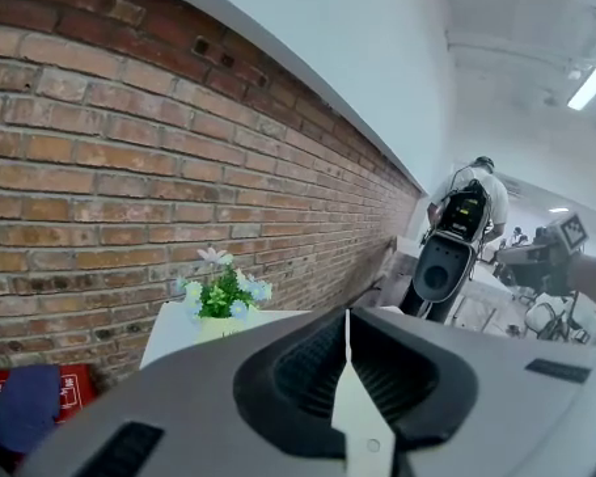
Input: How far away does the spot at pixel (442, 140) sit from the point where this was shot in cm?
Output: 190.8 centimetres
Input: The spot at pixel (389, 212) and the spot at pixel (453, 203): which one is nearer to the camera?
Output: the spot at pixel (453, 203)
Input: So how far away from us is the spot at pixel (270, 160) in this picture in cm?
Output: 63.0 centimetres
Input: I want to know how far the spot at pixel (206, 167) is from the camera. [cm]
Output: 50.1 centimetres
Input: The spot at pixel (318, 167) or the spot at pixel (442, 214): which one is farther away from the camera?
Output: the spot at pixel (442, 214)
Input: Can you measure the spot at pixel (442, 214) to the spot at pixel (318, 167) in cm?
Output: 92.4 centimetres
